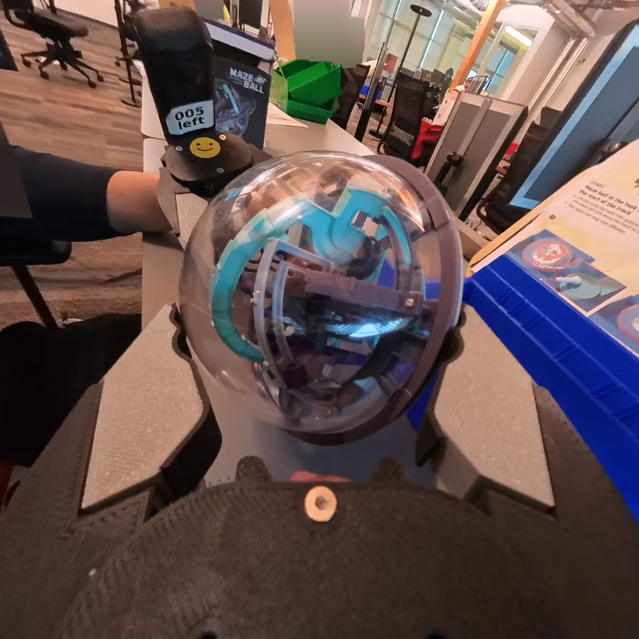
The 3D distance between the spot at pixel (57, 50) and the desk near (311, 138) comes to 404.4 cm.
From the viewpoint of this photo, the instruction sheet near (587, 249) is 33.3 cm away.
In this image, the depth of the spot at pixel (73, 456) is roughly 6.1 cm.
In the real scene, the bin near (553, 345) and the spot at pixel (356, 431) are separated by 31.9 cm, point to point.
Comparing the bin near (553, 345) and the desk near (311, 138), the more distant object is the desk.
The estimated depth of the maze ball box near (242, 100) from the camera is 51.9 cm.
